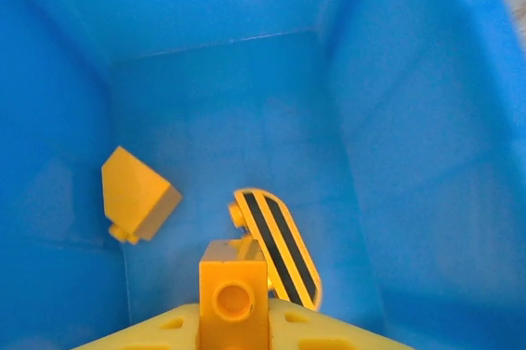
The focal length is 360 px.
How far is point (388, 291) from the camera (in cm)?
16.7
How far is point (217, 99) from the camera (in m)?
0.21
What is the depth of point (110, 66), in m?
0.21
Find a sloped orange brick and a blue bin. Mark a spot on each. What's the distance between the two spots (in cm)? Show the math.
Sloped orange brick: at (138, 196), depth ≈ 16.4 cm
Blue bin: at (24, 145), depth ≈ 11.9 cm
Offset in the image plane ≈ 3.2 cm
Depth offset = 16.4 - 11.9 = 4.5 cm
Total distance = √(offset in the image plane² + depth offset²) = √(3.2² + 4.5²) = 5.5 cm
